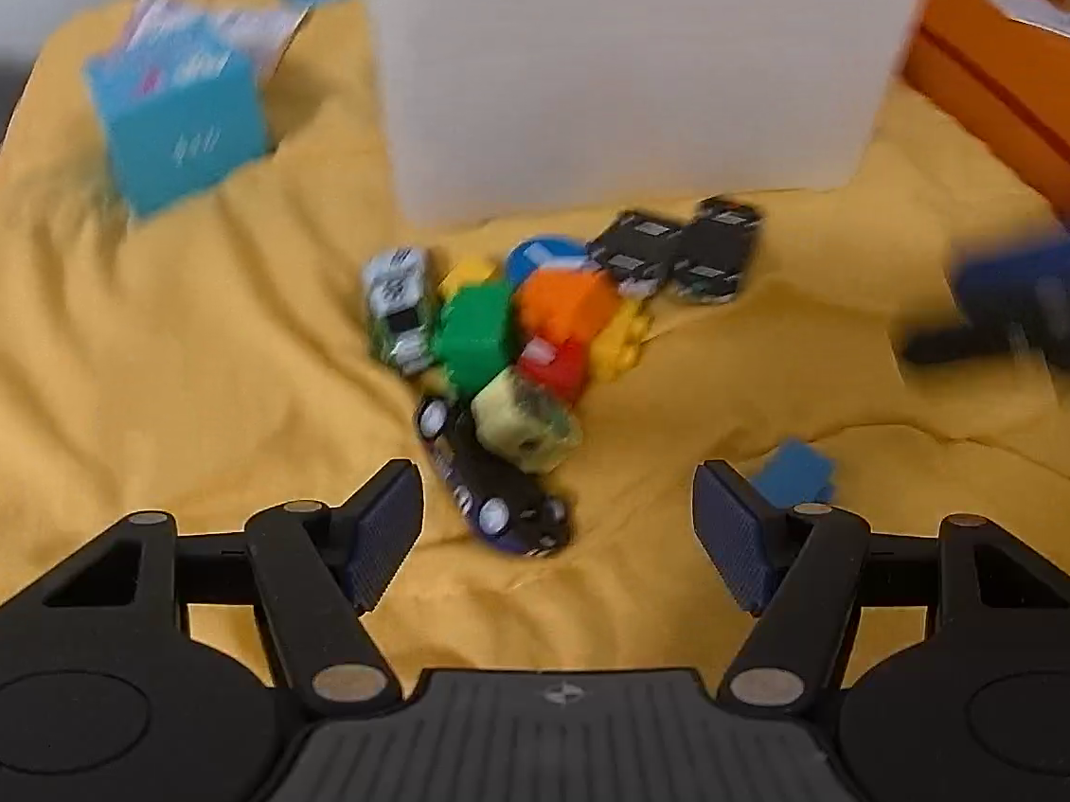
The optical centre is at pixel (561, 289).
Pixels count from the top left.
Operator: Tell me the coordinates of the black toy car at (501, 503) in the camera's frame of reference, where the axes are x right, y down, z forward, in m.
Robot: [-0.016, 0.052, 0.195]
